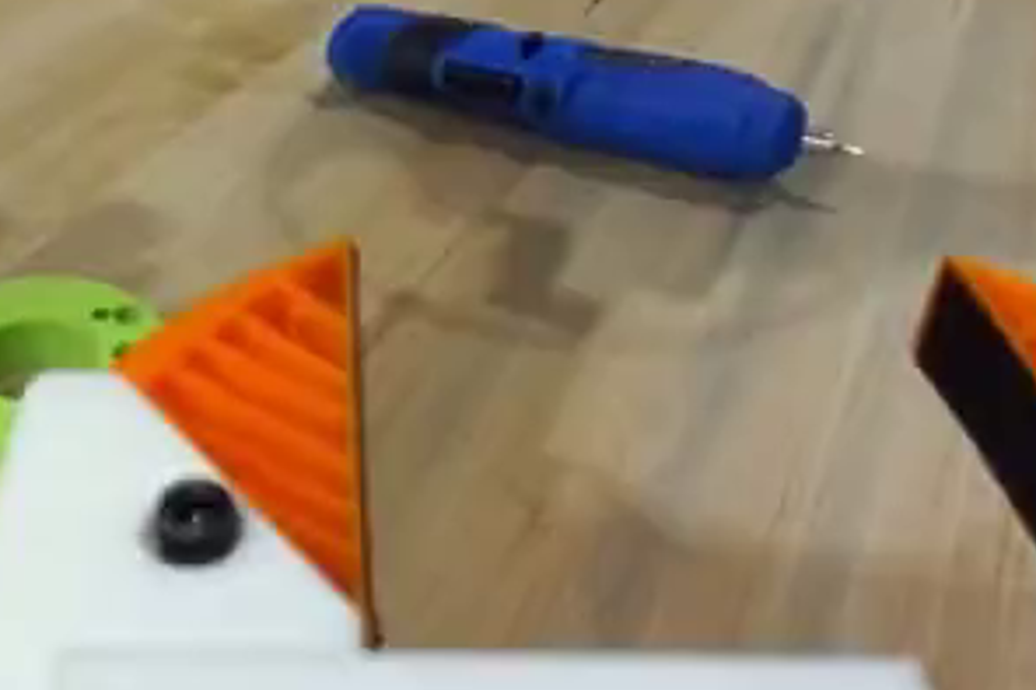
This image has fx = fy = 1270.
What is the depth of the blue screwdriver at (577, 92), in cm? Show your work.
Actual size ≈ 23.8 cm
Edge pixels: (329, 43), (854, 148)
Size in the image = √((854 - 329)² + (148 - 43)²) = 535 px
Depth = focal length · actual size / size in the image = 1270 · 23.8 / 535 = 56.5 cm
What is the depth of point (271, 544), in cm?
13.6
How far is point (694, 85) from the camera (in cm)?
51.7
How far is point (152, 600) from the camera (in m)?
0.128
